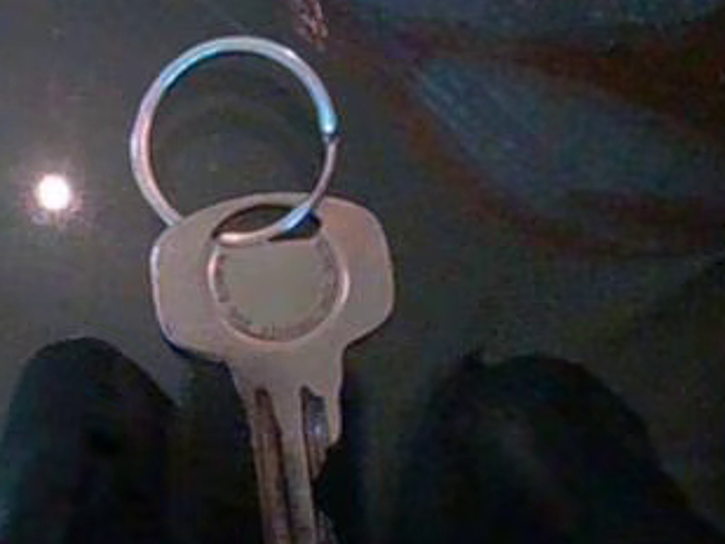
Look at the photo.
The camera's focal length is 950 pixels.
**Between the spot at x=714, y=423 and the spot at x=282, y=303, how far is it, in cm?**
5

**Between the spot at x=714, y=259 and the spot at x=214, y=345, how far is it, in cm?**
6

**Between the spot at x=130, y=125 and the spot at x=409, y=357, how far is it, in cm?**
5

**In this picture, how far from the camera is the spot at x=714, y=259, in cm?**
12

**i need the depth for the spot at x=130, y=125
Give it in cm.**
12

